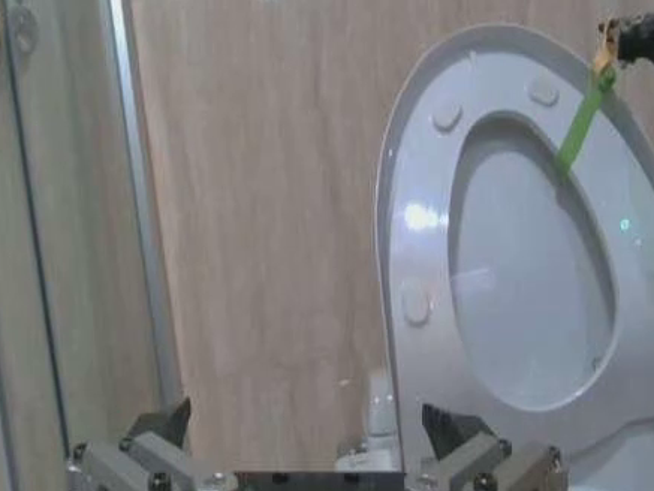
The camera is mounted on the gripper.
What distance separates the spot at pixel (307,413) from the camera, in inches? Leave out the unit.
39.6
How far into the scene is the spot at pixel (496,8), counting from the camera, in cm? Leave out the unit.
98.6
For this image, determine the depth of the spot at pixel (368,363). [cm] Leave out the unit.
101.1
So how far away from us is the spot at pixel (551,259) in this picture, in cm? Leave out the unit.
71.6
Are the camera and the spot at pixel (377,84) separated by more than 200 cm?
no
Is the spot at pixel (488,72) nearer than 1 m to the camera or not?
yes
